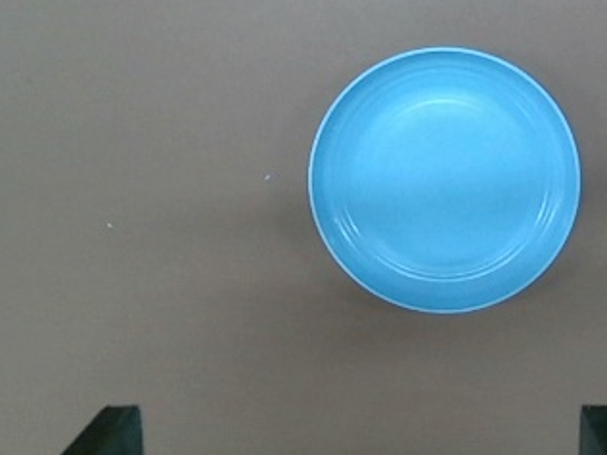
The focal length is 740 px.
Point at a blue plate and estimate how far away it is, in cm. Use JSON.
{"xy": [445, 157], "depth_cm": 55.5}
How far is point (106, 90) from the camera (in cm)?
55.9
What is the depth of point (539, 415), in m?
0.588
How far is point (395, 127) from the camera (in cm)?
55.3
